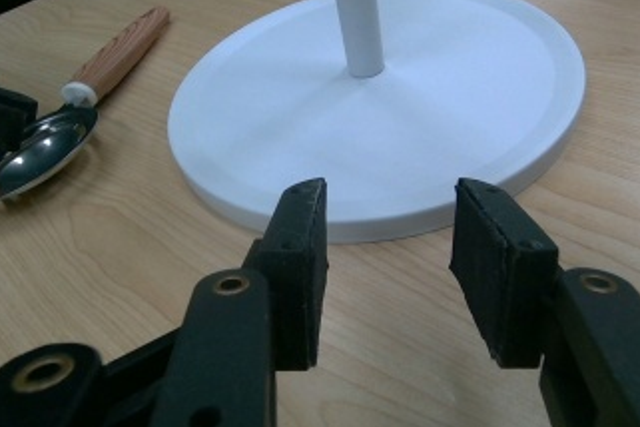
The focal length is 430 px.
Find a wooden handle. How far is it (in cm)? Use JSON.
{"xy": [104, 70], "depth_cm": 26.0}
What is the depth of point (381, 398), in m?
0.12
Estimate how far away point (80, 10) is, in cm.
37.7
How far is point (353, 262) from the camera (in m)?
0.16
